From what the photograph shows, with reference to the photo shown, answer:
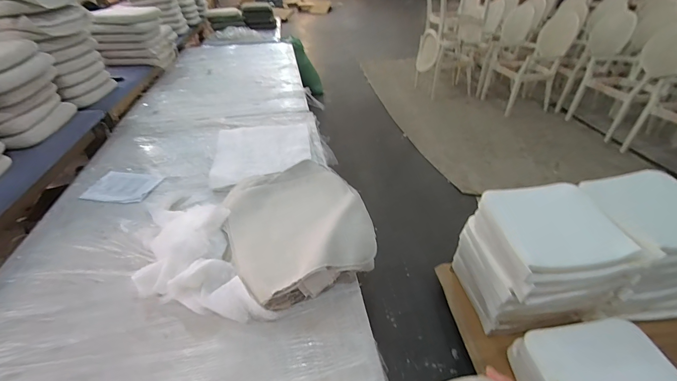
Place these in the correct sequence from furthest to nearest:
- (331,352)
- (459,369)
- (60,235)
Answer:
(459,369) > (60,235) > (331,352)

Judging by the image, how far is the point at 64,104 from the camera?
1692 mm

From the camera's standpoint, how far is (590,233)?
1337 mm

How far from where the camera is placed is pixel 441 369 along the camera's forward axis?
4.650 feet

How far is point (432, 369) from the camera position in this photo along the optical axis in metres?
1.421

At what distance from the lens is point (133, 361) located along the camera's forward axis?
34.02 inches

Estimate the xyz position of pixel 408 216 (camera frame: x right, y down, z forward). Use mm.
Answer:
(525, 192, 2424)

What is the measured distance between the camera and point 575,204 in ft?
4.383

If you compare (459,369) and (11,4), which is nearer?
(459,369)

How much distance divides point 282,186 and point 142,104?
5.625 ft

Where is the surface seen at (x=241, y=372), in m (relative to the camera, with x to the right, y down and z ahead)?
(-0.249, 0.467, 0.828)

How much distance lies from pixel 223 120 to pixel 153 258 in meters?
1.131

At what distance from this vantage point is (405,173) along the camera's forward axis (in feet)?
8.563

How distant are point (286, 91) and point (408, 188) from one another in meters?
1.200

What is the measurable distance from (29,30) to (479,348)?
8.536 ft

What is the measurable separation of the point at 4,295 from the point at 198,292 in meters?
0.672

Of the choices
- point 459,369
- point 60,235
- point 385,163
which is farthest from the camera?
point 385,163

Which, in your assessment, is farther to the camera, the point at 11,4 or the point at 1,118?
the point at 11,4

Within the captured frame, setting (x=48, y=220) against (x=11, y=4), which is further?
(x=11, y=4)

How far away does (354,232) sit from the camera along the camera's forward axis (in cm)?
102.1

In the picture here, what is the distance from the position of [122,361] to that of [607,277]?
1.661m

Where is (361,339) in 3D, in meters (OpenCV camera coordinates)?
(0.063, 0.409, 0.886)

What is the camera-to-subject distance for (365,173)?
255.3 centimetres
